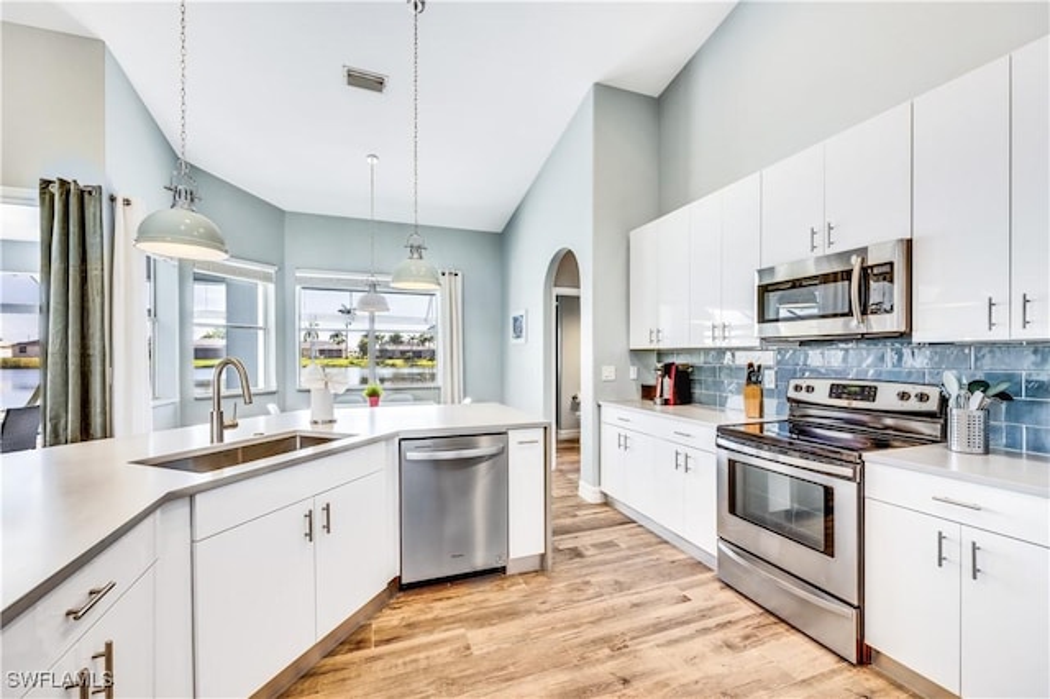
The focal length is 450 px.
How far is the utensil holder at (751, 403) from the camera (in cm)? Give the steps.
Edges: (752, 384), (752, 419)
True size ≈ 22.8 cm
Apparent size = 419 - 384 = 35 px
Distance from the camera = focal length · true size / apparent size = 450 · 22.8 / 35 = 293.1 cm
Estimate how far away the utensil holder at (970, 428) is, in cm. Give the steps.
Edges: (967, 408), (967, 454)
True size ≈ 18.7 cm
Apparent size = 454 - 408 = 46 px
Distance from the camera = focal length · true size / apparent size = 450 · 18.7 / 46 = 182.9 cm
